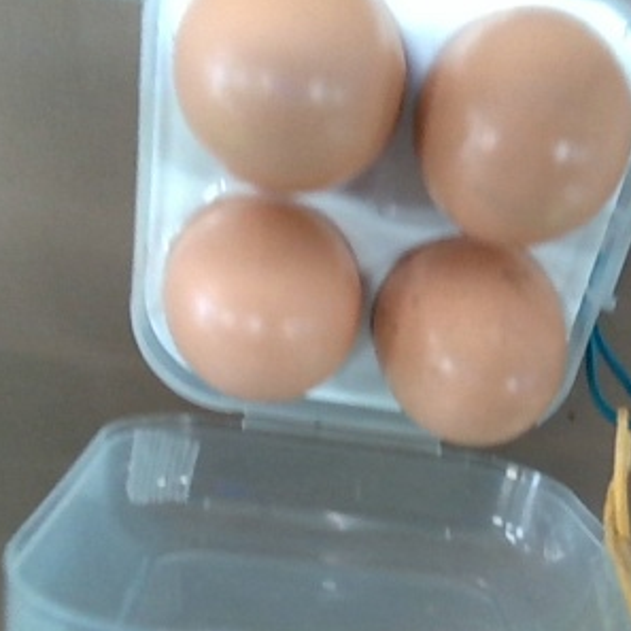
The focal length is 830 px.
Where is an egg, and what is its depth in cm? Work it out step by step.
Position in the image: (525, 120)
Edge pixels: (497, 14), (553, 237)
Size in pixels = sqrt((553 - 497)^2 + (237 - 14)^2) = 230 px
Physical size: about 4.3 cm
Depth = focal length * physical size / size in pixels = 830 * 4.3 / 230 = 15.5 cm
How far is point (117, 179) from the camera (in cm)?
19.4
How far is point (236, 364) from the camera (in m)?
0.17
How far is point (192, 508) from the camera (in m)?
0.19
